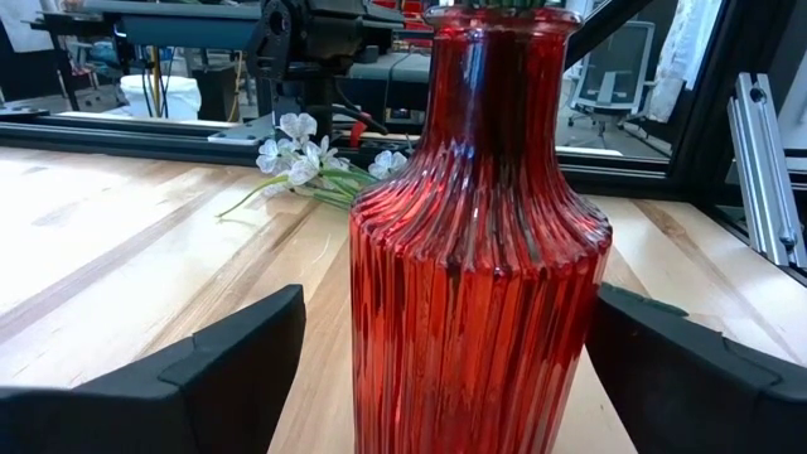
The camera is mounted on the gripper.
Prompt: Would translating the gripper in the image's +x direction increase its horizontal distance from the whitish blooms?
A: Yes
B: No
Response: A: Yes

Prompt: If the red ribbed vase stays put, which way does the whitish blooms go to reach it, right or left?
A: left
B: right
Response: B: right

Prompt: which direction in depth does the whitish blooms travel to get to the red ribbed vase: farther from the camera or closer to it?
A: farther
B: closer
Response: B: closer

